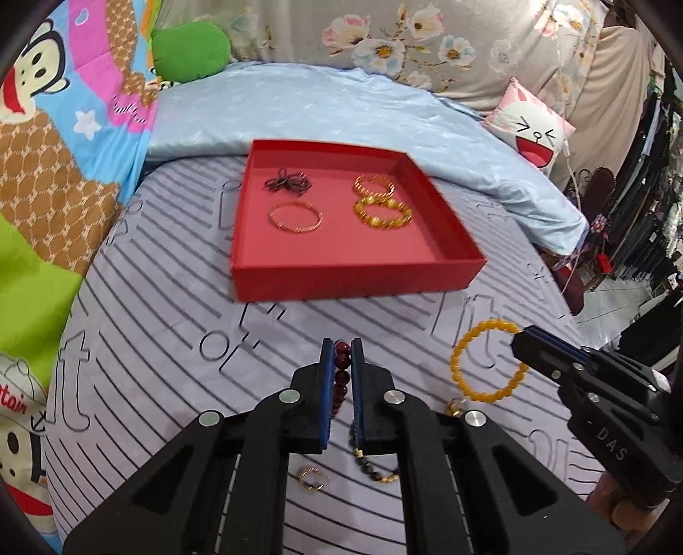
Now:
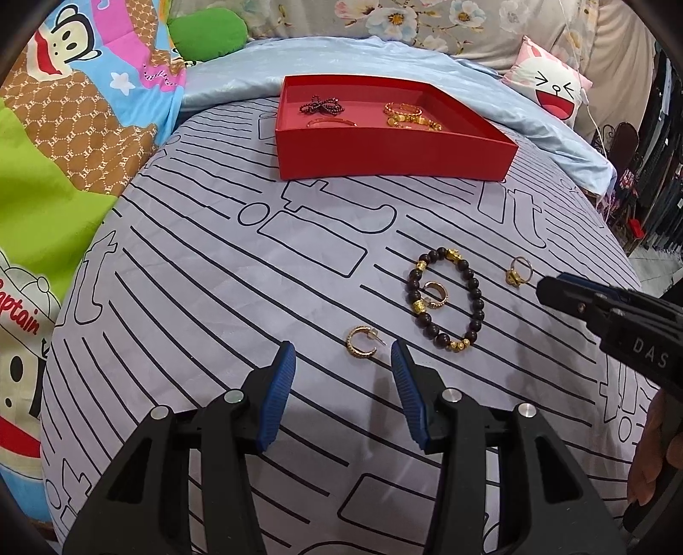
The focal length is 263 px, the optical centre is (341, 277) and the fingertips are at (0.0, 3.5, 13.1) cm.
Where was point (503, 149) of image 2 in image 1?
[469, 267]
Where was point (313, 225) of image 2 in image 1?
[269, 368]
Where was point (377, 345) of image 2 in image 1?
[323, 480]
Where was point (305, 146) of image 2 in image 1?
[264, 279]
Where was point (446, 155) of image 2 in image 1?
[409, 279]
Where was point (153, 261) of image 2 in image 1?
[127, 384]
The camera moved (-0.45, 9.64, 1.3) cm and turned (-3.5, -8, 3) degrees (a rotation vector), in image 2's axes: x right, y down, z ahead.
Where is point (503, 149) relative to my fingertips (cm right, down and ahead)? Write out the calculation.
Same point in image 1: (469, 267)
Lens distortion: too large to triangulate
Estimated depth ≈ 20.4 cm
Right of the camera ≈ 16.2 cm
Down from the camera ≈ -12.8 cm
From the fingertips = (right, down, depth) - fingertips = (16.2, -12.8, 20.4) - (0.0, 3.5, 13.1) = (16.2, -16.3, 7.3) cm
Between the fingers? no
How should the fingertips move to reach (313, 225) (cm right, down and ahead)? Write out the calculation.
Same point in image 1: (269, 368)
Lens distortion: small
Corrected for the turn = (269, 368) rotated by (3.5, 8, -3) degrees = (312, 351)
Disparity in y = 351 - 225 = 126 px
Pixels from centre = 351 - 277 = 74 px
Depth = (focal length · move down - pixels from centre · move ahead) / disparity = (263 · 9.64 - 74 · 1.3) / 126 = (2535.32 - 96.2) / 126 = 2439.12 / 126 = 19.4 cm
Right of the camera = (x - centre x) · depth / focal length = (313 - 341) · 19.4 / 263 = -2.1 cm
Down from the camera = (y - centre y) · depth / focal length = (225 - 277) · 19.4 / 263 = -3.8 cm
From the fingertips = (right, down, depth) - fingertips = (-2.1, -3.8, 19.4) - (0.0, 3.5, 13.1) = (-2.1, -7.3, 6.3) cm
Between the fingers? no
